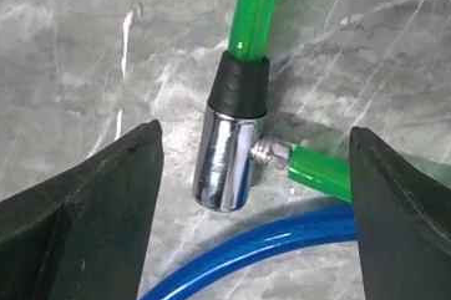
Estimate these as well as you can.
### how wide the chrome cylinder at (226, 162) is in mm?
20 mm

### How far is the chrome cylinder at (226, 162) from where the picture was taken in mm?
193 mm

